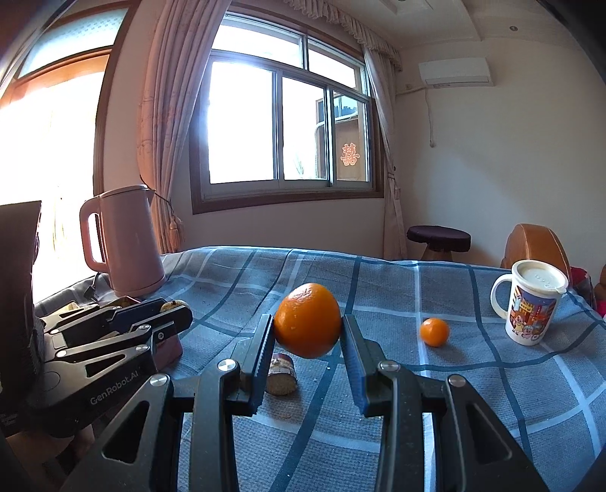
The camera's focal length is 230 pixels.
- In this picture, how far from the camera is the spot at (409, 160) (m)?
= 2.161
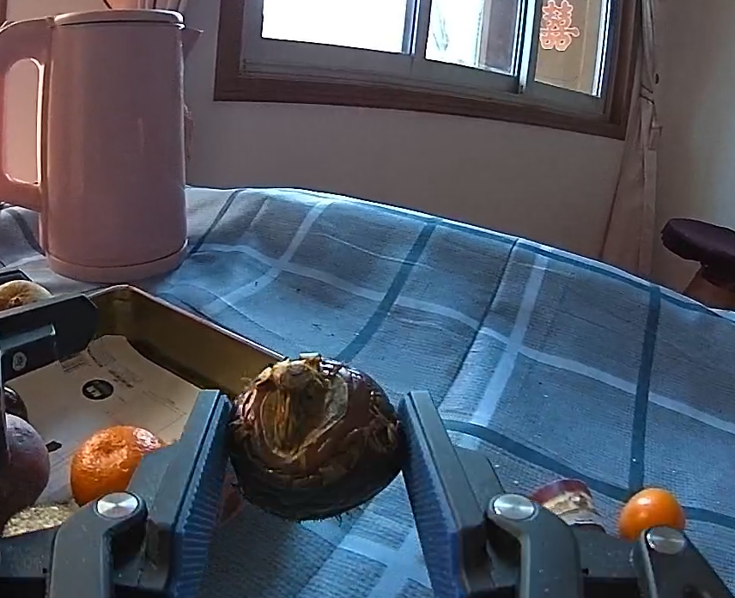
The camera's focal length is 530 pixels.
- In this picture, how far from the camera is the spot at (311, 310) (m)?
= 0.400
